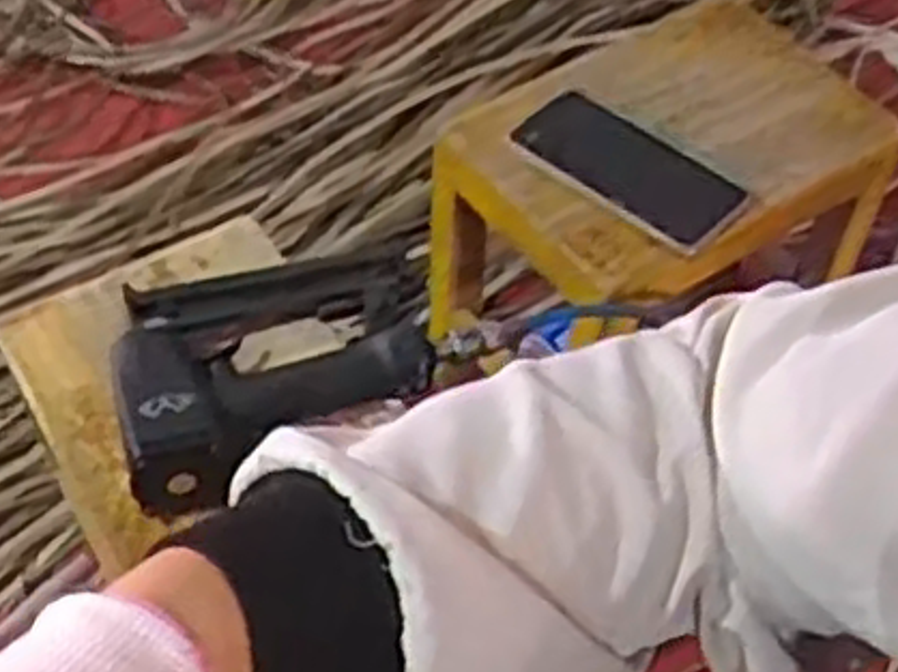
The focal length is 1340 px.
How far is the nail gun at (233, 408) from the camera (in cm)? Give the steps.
Edge pixels: (117, 413), (436, 353)
Actual span ≈ 19.8 cm
Span in pixels = √((436 − 117)² + (413 − 353)²) = 325 px
Depth = focal length × actual span ÷ span in pixels = 1340 × 19.8 ÷ 325 = 81.6 cm
